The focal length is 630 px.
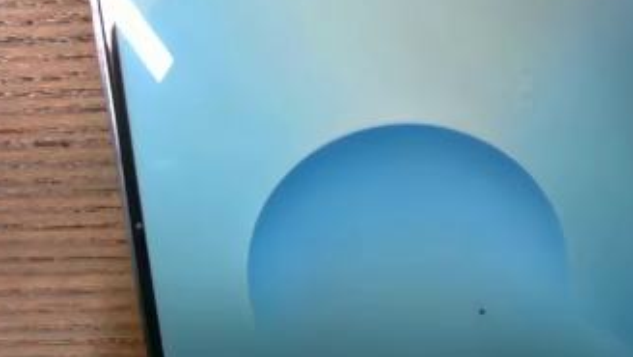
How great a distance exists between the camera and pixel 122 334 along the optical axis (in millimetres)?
95

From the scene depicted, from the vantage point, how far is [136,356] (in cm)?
9.5

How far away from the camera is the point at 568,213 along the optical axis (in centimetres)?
7.4

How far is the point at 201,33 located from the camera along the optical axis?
7.3cm

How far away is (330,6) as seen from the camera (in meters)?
0.071

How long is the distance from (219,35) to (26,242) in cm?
4.4

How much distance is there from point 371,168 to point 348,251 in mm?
11

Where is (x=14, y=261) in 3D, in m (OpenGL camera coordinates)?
(-0.043, -0.012, -0.094)

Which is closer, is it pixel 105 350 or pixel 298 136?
pixel 298 136

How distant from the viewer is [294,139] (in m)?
0.075

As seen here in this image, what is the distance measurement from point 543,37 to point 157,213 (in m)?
0.050

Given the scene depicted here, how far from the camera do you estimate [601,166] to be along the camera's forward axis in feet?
0.237

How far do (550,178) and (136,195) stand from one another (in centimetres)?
5.1

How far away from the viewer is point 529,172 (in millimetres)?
73

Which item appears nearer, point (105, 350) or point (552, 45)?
point (552, 45)

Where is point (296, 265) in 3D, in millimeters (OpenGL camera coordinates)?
(-2, -11, -78)

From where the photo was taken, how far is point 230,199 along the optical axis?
0.077 m

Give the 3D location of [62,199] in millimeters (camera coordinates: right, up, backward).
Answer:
(-35, -3, -90)

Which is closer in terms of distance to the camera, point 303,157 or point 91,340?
point 303,157

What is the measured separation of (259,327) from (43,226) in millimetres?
35

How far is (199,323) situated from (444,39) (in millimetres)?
47
